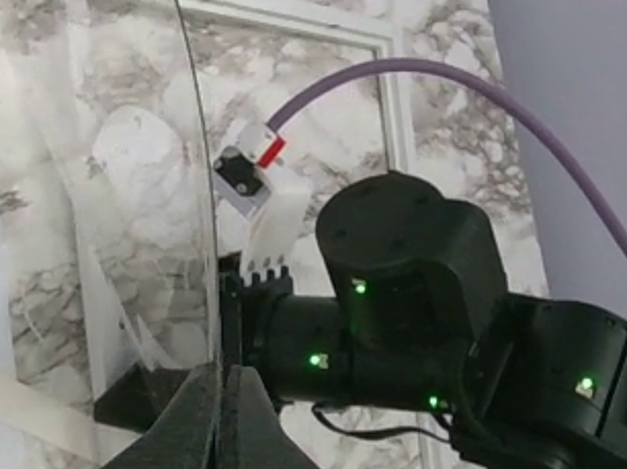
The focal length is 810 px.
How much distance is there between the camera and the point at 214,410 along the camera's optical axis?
0.115 metres

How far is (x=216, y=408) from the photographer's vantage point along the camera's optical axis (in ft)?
0.383

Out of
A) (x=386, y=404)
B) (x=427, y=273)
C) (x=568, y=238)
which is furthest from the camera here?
(x=568, y=238)

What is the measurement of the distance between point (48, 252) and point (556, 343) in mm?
302

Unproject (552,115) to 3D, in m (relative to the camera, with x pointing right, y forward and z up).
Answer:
(0.251, 0.872, 0.124)

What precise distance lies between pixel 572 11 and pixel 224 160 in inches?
21.43

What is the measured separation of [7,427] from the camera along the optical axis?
0.454m

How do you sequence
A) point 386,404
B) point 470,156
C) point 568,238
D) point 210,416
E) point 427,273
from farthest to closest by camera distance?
1. point 568,238
2. point 470,156
3. point 386,404
4. point 427,273
5. point 210,416

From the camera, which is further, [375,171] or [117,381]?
[375,171]

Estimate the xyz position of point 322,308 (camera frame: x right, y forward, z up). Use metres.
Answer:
(0.004, 0.417, -0.039)

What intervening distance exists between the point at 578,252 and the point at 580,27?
0.231 m

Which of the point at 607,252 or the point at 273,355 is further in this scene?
the point at 607,252

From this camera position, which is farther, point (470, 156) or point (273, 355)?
point (470, 156)

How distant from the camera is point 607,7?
817 millimetres

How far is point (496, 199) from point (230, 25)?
351 mm

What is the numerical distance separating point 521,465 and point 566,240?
0.568 meters

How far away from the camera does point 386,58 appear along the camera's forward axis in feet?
2.229

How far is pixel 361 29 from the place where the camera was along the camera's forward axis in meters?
0.718

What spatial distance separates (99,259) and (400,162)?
31.8cm

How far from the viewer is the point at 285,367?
407 millimetres

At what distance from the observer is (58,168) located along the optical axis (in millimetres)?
500

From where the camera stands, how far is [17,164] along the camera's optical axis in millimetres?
482

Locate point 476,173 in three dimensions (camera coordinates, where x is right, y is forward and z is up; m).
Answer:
(0.160, 0.813, 0.060)
